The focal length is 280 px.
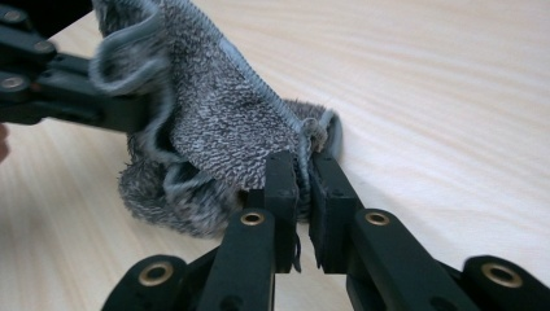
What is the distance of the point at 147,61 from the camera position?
0.108 meters

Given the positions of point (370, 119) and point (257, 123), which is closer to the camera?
point (257, 123)

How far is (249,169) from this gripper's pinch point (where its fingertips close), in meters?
0.019

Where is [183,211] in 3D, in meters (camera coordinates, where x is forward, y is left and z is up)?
(0.139, 0.045, -0.028)

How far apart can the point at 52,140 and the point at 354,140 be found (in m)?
0.274

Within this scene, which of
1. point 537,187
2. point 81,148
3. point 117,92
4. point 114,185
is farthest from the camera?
point 81,148

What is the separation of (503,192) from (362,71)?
0.398 feet

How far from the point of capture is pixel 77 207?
21.0 centimetres

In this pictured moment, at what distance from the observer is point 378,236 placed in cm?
6.3

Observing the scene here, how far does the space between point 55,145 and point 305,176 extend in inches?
10.65

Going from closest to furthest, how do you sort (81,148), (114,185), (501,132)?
(501,132)
(114,185)
(81,148)

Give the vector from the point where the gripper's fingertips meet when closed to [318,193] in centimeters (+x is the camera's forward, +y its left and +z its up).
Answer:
(-3.0, -0.4, -0.5)

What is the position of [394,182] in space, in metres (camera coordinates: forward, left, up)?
(0.161, -0.069, -0.015)

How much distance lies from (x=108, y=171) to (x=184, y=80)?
14.6 centimetres

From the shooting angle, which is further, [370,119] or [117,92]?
[370,119]

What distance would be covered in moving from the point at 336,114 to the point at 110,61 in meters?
0.138

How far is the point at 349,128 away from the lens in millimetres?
190

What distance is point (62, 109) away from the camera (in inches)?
3.90

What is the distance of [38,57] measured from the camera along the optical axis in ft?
0.359

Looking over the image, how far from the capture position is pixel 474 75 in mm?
189

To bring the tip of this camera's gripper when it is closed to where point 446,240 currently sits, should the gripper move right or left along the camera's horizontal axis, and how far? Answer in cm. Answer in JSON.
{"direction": "right", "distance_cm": 7.6}

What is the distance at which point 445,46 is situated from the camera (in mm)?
210

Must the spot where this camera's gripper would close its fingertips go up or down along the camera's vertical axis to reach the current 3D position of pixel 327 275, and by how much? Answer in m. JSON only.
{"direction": "down", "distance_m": 0.055}

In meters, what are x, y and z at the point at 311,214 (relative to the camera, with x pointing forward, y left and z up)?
(0.089, -0.012, -0.019)

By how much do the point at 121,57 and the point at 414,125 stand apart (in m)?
0.165

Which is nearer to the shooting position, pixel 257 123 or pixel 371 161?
pixel 257 123

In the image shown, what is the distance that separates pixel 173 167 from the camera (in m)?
0.140
